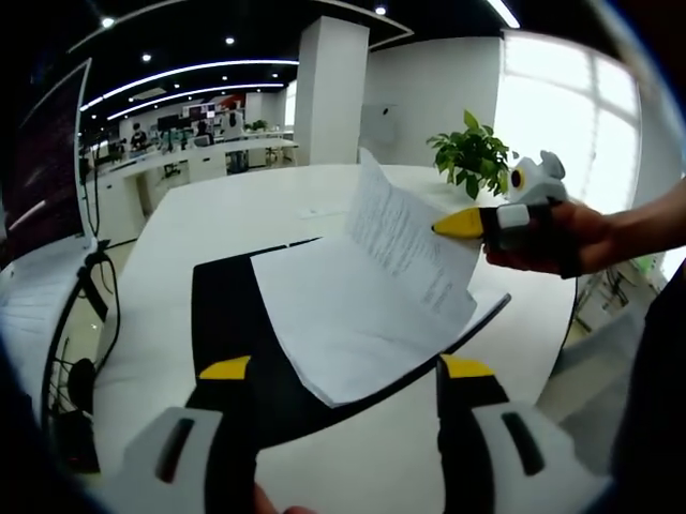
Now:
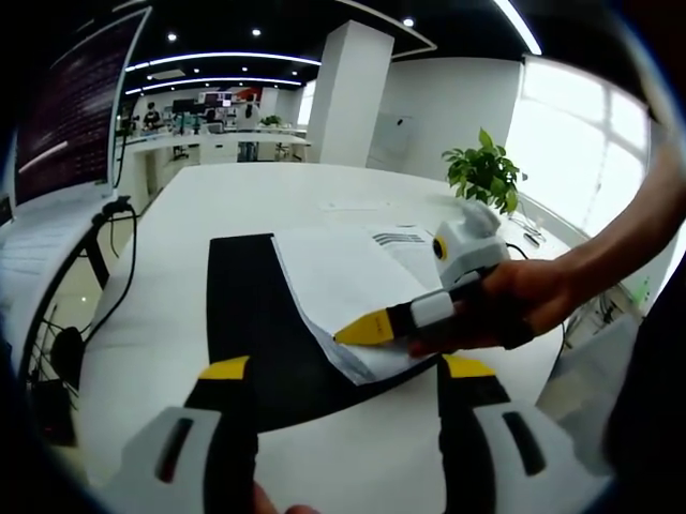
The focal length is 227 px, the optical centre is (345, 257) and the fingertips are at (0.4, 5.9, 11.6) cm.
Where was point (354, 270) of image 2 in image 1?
[332, 281]
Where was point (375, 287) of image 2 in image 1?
[351, 294]
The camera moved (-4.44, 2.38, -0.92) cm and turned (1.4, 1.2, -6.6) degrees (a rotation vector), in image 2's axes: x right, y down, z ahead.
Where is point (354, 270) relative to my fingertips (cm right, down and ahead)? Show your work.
Match in image 1: (332, 281)
Lens distortion: small
Without the rotation = (332, 281) rotated by (-1.4, -1.2, 6.6) degrees = (324, 285)
Parallax in x = 324 − 354 = -30 px
Pixels from centre = 324 − 345 = -21 px
Depth = (focal length × move right − pixels from centre × move ahead) / parallax = (227 × (-4.44) − (-21) × (-0.92)) / (-30) = (-1007.88 − 19.32) / (-30) = -1027.2 / (-30) = 34.2 cm
Right of the camera = (x − centre x) × depth / focal length = (354 − 345) × 34.2 / 227 = 1.4 cm
Down from the camera = (y − centre y) × depth / focal length = (270 − 257) × 34.2 / 227 = 2.0 cm
Offset = (right, down, depth) − fingertips = (1.4, 2.0, 34.2) − (0.4, 5.9, 11.6) = (1.0, -3.9, 22.6) cm
Would closing now pinch that exact spot? no
